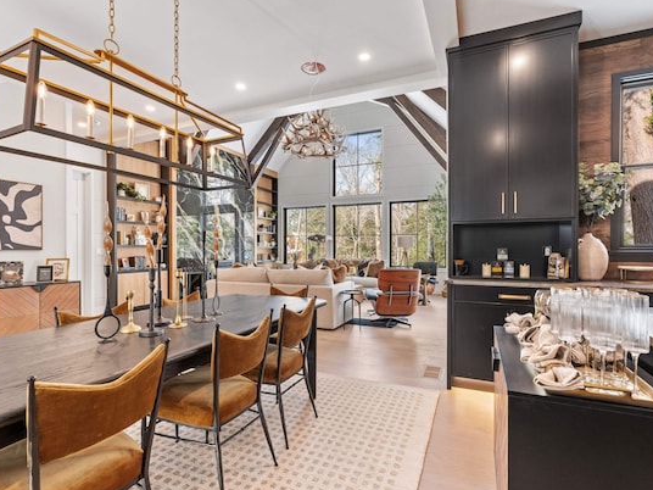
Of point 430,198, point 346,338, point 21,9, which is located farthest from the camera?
point 430,198

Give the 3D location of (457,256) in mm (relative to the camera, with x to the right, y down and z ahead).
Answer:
(1332, 119, 3482)

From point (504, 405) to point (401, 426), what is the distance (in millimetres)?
1435

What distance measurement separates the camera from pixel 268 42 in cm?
331

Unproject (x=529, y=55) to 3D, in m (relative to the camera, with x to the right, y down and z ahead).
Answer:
(1.77, -1.65, 2.99)

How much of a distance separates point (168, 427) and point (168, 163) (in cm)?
184

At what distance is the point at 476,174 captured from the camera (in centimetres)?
320

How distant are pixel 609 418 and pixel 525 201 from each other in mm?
2386

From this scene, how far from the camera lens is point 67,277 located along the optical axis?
5039mm

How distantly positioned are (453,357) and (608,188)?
198 centimetres

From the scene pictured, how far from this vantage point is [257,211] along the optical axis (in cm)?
1108

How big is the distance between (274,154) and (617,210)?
9.48 m

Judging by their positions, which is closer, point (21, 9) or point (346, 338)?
point (21, 9)

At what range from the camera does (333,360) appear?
387 cm

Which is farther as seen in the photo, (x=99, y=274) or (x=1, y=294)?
(x=99, y=274)

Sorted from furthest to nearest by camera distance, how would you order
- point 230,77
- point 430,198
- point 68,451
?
point 430,198, point 230,77, point 68,451

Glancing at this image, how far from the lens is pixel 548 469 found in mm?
1057

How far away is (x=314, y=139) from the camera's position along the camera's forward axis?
538 centimetres

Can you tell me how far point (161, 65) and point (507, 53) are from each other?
3462 millimetres

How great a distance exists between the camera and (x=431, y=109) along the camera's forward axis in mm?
7395

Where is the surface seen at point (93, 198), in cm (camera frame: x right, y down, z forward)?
(-395, -79, 605)

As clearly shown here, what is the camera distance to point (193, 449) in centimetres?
222

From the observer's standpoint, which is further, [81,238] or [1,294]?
[81,238]
